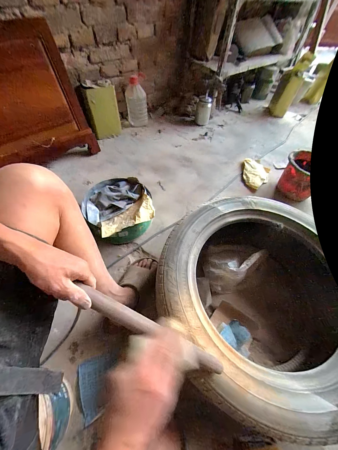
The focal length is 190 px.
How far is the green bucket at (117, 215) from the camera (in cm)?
75.7
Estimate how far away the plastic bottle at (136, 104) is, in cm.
119.0
